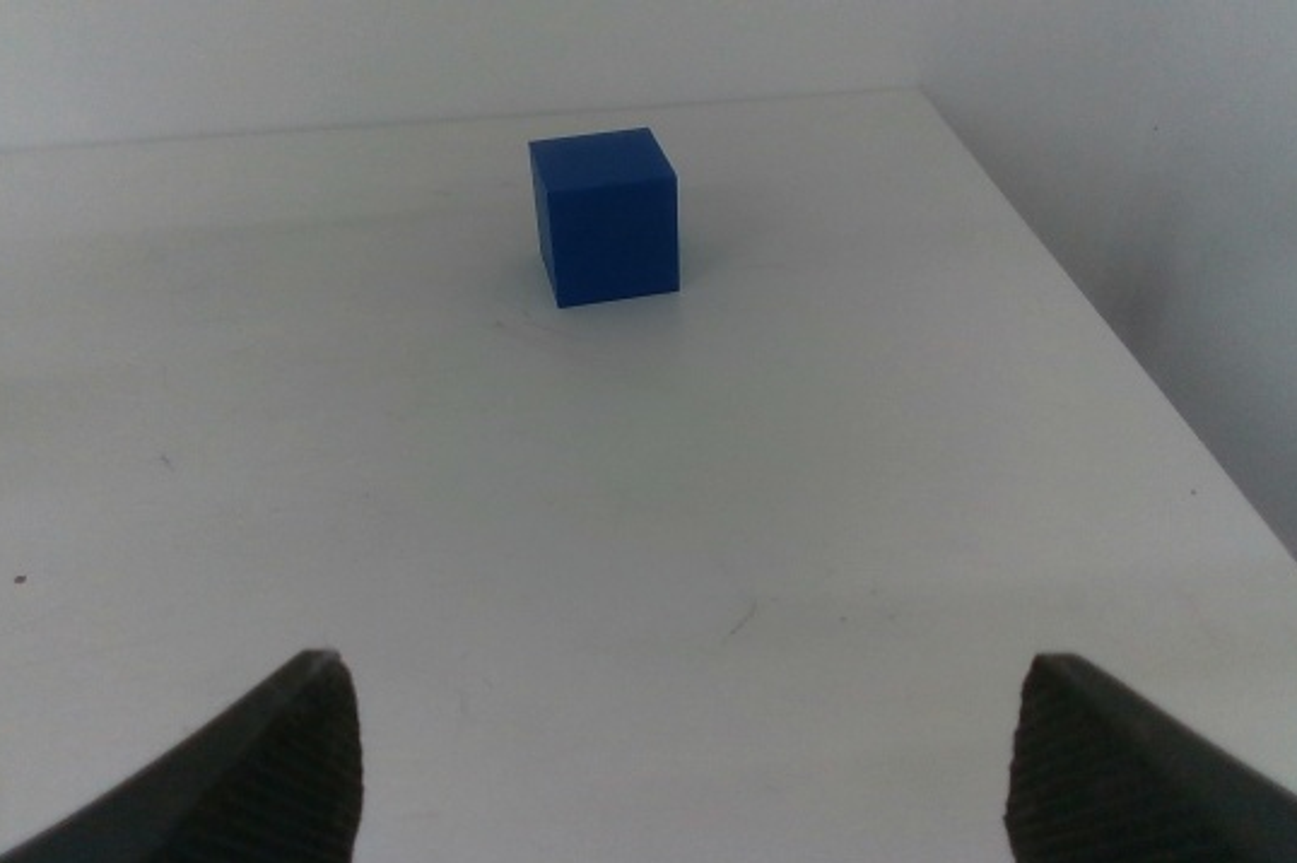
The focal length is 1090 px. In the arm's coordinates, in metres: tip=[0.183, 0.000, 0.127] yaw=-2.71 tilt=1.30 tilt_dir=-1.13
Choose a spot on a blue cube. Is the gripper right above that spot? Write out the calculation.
Blue cube: at (606, 215)
Where the gripper would land: below the picture
Error right in the picture ≈ -0.023 m
Error up in the picture ≈ 0.317 m
Picture right, in the arm's axes = (cos(yaw), sin(yaw)) = (cos(-2.71), sin(-2.71)) = (-0.908, -0.418)
Picture up, in the arm's axes = (-sin(yaw), cos(yaw)) = (0.418, -0.908)
Move = error right · picture right + error up · picture up = -0.023 · (-0.908, -0.418) + 0.317 · (0.418, -0.908) = (0.153, -0.278) m
Target = tip + move = (0.183, 0.000) + (0.153, -0.278) = (0.336, -0.278) m
Distance to move = √(0.153² + (-0.278)²) = 0.317 m
Lined up (within 0.02 m)? 0.317 ≥ 0.02, so no
